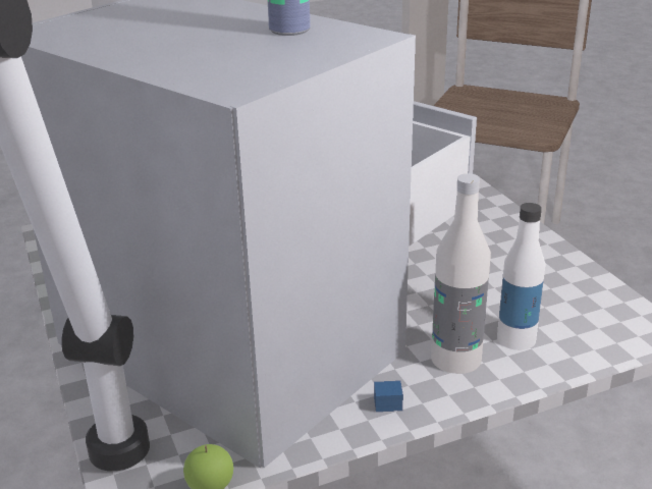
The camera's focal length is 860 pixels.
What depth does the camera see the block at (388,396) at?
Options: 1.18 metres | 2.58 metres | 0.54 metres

1.18 metres

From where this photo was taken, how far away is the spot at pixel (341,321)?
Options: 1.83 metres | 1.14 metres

1.14 metres

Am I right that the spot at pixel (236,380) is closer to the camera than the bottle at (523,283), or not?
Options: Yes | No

Yes

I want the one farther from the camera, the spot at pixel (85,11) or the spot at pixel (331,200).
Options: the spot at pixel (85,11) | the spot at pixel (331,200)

the spot at pixel (85,11)

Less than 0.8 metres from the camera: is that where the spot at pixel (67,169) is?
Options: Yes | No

No

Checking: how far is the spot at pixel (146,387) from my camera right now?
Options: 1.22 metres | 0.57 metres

1.22 metres

